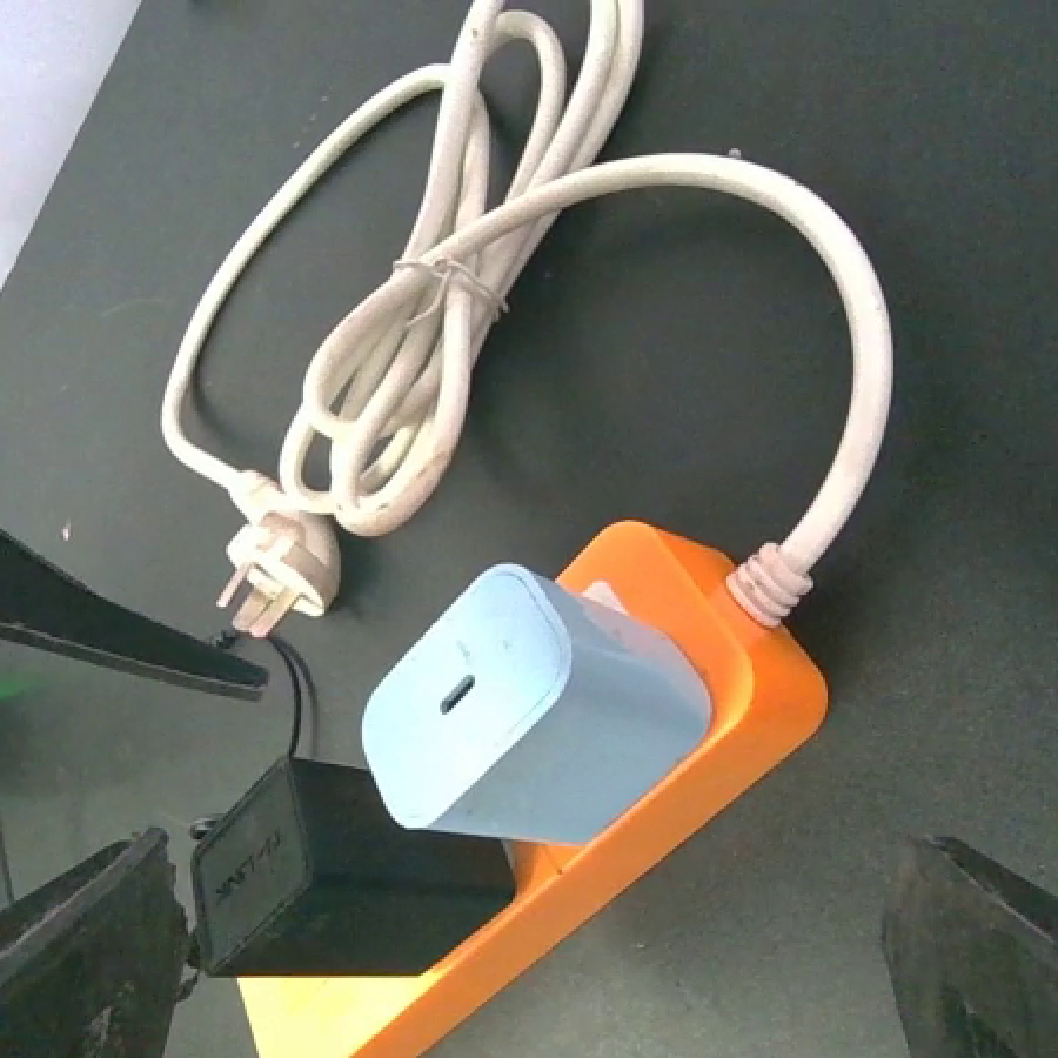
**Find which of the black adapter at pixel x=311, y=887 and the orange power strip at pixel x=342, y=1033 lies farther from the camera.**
orange power strip

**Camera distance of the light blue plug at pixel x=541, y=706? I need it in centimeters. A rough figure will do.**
13

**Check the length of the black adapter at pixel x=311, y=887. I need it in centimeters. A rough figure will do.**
6

